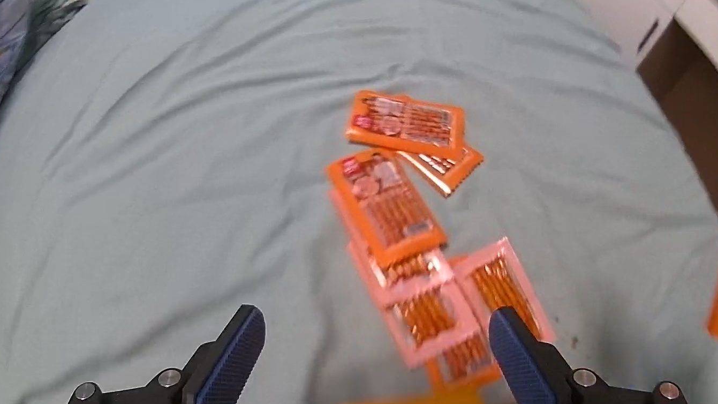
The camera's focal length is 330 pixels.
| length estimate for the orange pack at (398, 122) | 4.4 in |
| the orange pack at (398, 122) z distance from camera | 12.0 in |
